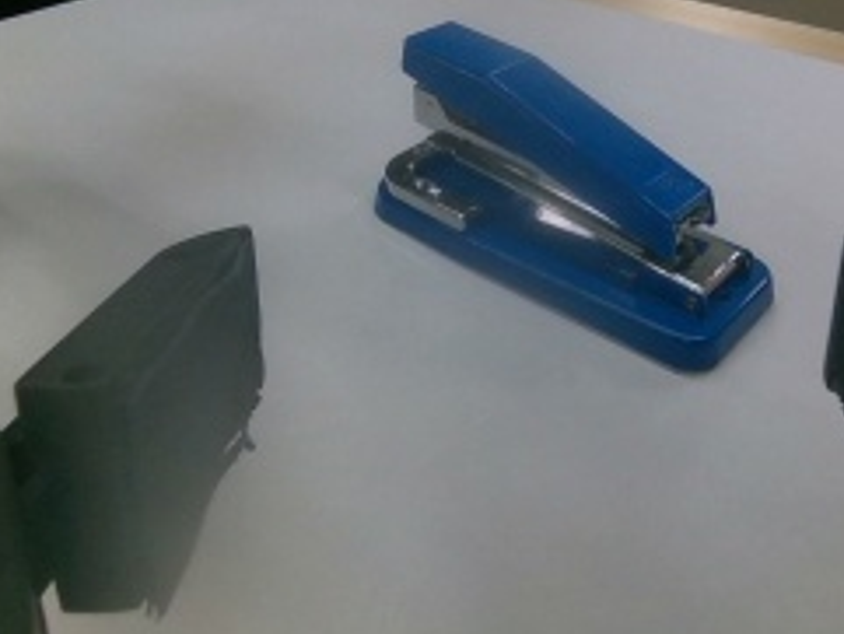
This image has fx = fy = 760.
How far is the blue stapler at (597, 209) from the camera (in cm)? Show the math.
Actual size ≈ 12.8 cm
Endpoints: (418, 120), (769, 295)
Apparent size = sqrt((769 - 418)^2 + (295 - 120)^2) = 392 px
Depth = focal length * actual size / apparent size = 760 * 12.8 / 392 = 24.8 cm
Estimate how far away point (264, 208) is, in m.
0.279
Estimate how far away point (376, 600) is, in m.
0.157
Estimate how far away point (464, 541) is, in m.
0.167
